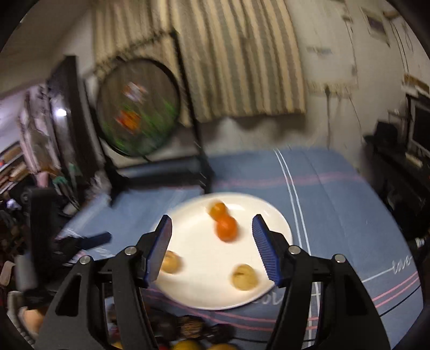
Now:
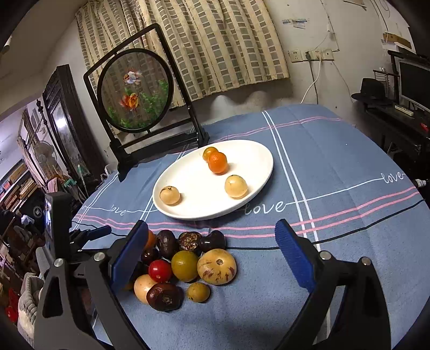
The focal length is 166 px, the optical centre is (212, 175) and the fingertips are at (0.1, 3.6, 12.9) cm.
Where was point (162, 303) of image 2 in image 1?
out of view
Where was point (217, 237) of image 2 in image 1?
[221, 331]
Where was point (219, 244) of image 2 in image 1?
[224, 338]
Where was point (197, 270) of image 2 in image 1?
out of view
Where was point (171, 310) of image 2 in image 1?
out of view
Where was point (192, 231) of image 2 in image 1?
[195, 317]
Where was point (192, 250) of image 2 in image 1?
[194, 339]
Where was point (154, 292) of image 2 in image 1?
out of view
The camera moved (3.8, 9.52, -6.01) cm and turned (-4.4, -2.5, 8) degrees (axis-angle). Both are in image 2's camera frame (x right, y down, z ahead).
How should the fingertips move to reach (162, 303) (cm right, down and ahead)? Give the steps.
Same point in image 1: out of view, so can't triangulate
Depth by eye ≈ 14.1 cm
Right of the camera ≈ -5.8 cm
Down from the camera ≈ 14.6 cm
Offset = (right, down, depth) − fingertips = (-5.8, 14.6, 14.1) − (0.1, 3.6, 12.9) = (-5.9, 11.0, 1.2) cm
Between the fingers? no
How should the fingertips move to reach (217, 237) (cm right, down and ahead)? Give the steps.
Same point in image 1: (221, 331)
Lens distortion: too large to triangulate
Depth by eye ≈ 20.4 cm
Right of the camera ≈ 0.6 cm
Down from the camera ≈ 8.0 cm
Offset = (right, down, depth) − fingertips = (0.6, 8.0, 20.4) − (0.1, 3.6, 12.9) = (0.5, 4.4, 7.5) cm
Between the fingers? no
